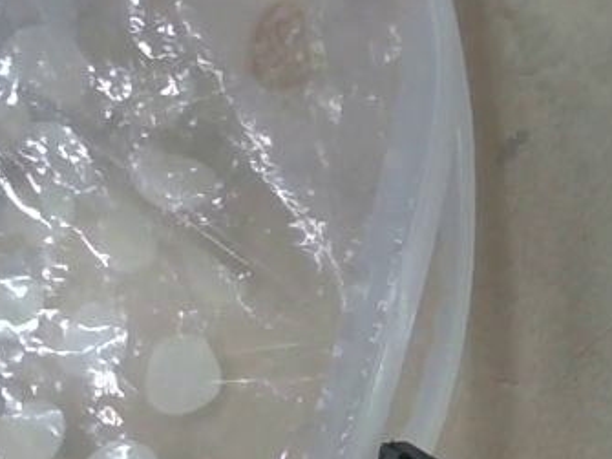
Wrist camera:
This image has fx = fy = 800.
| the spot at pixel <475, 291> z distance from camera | 22.4 cm |
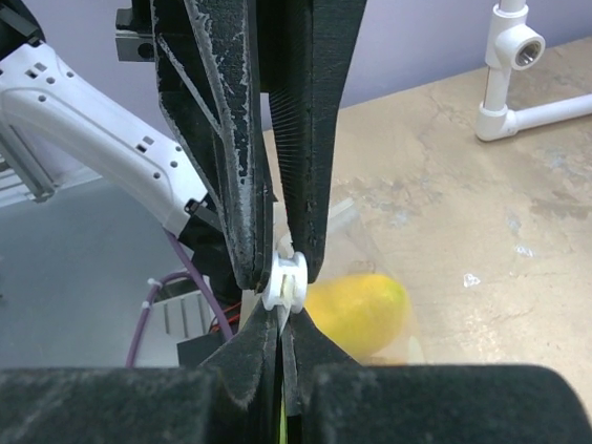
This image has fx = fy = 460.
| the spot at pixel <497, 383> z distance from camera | 3.4 cm |
